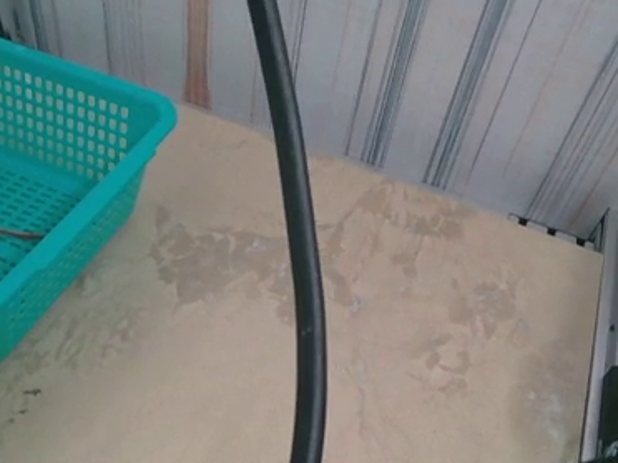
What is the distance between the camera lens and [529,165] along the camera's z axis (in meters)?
0.685

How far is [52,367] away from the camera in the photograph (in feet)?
1.490

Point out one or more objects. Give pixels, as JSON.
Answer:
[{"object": "black cable", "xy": [299, 291]}]

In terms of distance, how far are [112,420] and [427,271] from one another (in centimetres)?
29.8

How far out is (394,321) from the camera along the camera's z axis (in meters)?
0.533

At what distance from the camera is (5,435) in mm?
411

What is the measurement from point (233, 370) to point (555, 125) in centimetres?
40.0

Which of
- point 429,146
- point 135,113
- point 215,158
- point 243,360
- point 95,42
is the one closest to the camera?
point 243,360

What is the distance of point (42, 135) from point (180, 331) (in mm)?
231

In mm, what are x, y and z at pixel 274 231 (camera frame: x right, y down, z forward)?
(-31, 1, 589)

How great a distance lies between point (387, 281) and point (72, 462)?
293mm

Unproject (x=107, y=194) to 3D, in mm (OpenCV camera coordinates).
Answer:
(-138, -25, 440)

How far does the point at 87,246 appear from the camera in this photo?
1.612 ft

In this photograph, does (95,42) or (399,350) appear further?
(95,42)

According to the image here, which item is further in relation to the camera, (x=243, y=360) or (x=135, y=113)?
(x=135, y=113)

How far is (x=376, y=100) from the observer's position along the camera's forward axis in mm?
703

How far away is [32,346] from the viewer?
0.464 m

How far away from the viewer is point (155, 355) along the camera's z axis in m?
0.475
